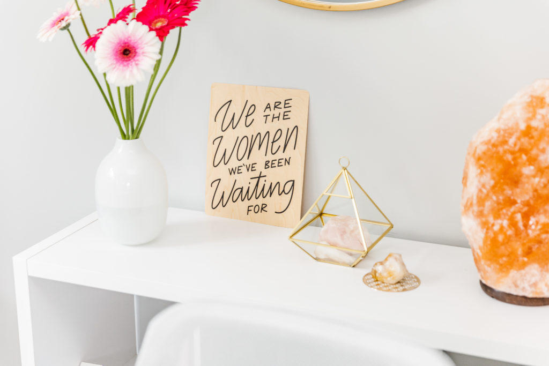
Operator: Tell me the actual length of the white ceramic vase. (Unit: centimetres) No need to be exact. Number only.
Robot: 15
Operator: wondering how long the gold mesh coaster is
(Unit: centimetres) No need to be exact. Number only.
Robot: 7
Operator: Could you tell me the width of the wooden sign in centimetres? No need to be exact. Number only.
Robot: 15
Operator: Can you estimate how wide the white ceramic vase actually is in centimetres? No need to be exact. Number only.
Robot: 10
